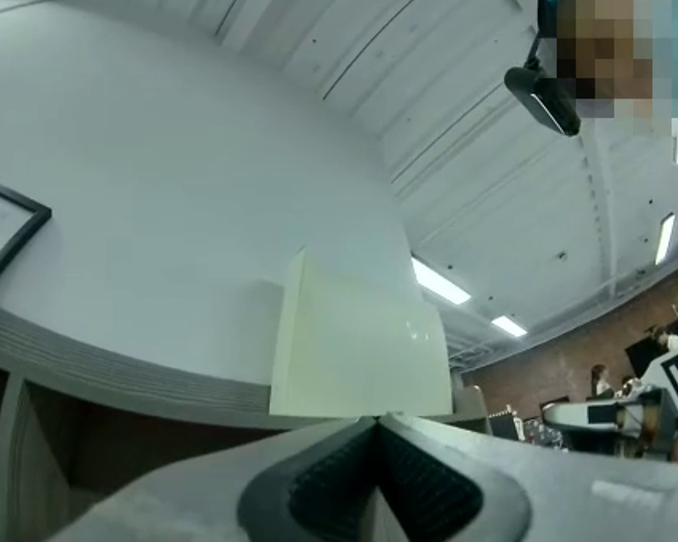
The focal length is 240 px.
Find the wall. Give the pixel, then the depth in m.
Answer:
(171, 200), 0.373 m

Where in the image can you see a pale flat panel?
[354,343]

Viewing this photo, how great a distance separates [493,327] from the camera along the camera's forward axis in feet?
11.992

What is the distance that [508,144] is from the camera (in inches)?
56.32

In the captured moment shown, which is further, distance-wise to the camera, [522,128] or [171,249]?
[522,128]

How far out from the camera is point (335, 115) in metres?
1.283

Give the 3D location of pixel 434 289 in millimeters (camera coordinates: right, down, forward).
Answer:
(884, 163, 2101)

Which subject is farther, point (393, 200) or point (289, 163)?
point (393, 200)

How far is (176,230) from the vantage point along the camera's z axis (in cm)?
35.1

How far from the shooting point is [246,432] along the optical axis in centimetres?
15.3

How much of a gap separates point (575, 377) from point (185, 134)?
5539 millimetres

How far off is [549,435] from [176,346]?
278.0cm

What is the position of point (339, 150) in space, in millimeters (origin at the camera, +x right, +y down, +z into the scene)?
(-8, -504, 963)

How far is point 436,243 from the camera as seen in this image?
7.299ft

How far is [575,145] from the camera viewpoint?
131.6 centimetres

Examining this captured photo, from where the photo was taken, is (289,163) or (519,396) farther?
(519,396)

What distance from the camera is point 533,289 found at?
2.836 metres

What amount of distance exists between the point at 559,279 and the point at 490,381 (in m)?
2.731

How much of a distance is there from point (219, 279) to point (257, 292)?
6.2cm
